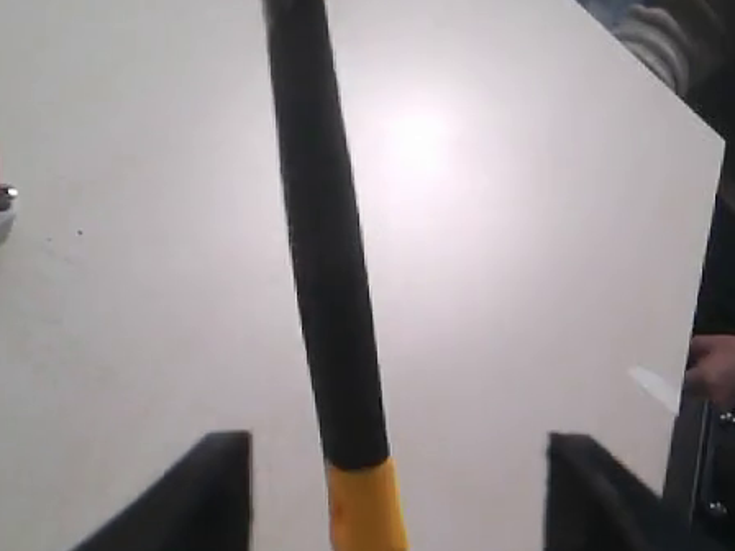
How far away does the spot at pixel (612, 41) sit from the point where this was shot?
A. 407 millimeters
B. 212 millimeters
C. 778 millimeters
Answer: C. 778 millimeters
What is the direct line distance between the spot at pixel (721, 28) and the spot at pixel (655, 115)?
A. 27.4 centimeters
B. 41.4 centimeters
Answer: A. 27.4 centimeters
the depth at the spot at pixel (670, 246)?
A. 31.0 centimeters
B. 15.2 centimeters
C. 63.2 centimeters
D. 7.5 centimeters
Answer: C. 63.2 centimeters
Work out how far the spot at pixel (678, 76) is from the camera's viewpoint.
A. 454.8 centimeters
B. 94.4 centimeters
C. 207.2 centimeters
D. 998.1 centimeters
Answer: B. 94.4 centimeters
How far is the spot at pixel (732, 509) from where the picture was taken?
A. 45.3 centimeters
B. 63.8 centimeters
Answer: A. 45.3 centimeters
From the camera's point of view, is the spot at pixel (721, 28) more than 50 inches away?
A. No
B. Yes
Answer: A. No
